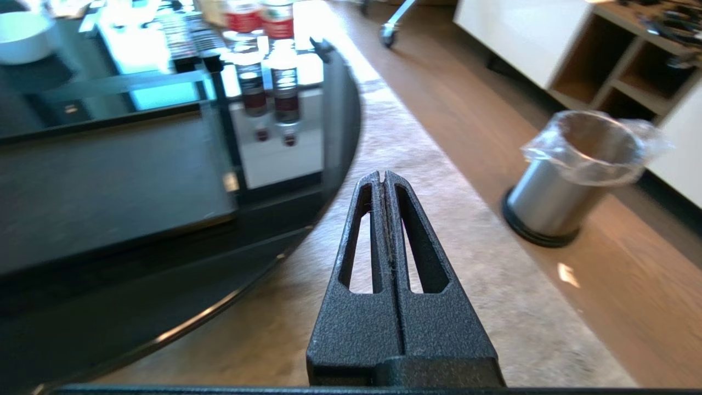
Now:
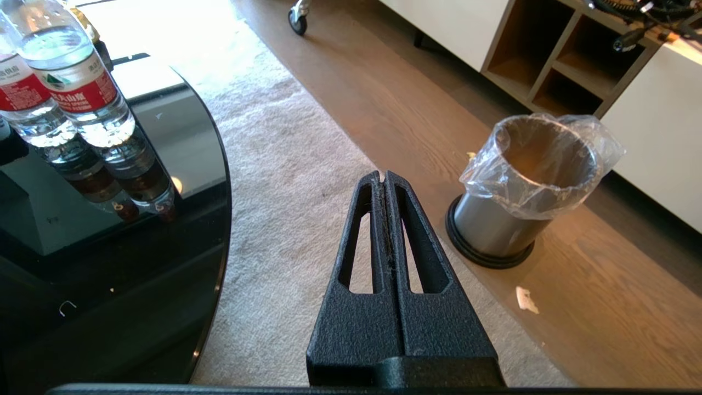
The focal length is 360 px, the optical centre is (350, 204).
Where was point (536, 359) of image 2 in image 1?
[572, 320]
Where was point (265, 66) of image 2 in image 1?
[358, 67]
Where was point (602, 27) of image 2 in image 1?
[660, 50]
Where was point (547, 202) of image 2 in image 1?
[597, 174]
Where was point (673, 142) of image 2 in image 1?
out of view
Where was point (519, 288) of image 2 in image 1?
[562, 265]
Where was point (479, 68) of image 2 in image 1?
[544, 85]
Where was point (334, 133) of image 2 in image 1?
[410, 123]
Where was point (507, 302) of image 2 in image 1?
[549, 273]
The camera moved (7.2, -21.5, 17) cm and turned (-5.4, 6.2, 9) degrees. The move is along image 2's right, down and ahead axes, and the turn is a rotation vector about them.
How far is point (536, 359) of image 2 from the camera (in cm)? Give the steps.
In image 1: (572, 320)
Lens distortion: small
Without the rotation = (572, 320) rotated by (5.4, -6.2, -9) degrees = (529, 248)
Shift in y = 248 − 359 = -111 px
Pixels from centre = 248 − 204 = 44 px
Depth = (focal length × move down − pixels from centre × move ahead) / shift = (360 × (-21.5) − 44 × 17) / (-111) = (-7740 − 748) / (-111) = -8488 / (-111) = 76.5 cm
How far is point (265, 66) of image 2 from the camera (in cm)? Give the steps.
In image 1: (358, 67)
Lens distortion: small
Without the rotation = (358, 67) rotated by (5.4, -6.2, -9) degrees = (293, 29)
Shift in y = 29 − 66 = -37 px
Pixels from centre = 29 − 204 = -175 px
Depth = (focal length × move down − pixels from centre × move ahead) / shift = (360 × (-21.5) − (-175) × 17) / (-37) = (-7740 − (-2975)) / (-37) = -4765 / (-37) = 128.8 cm
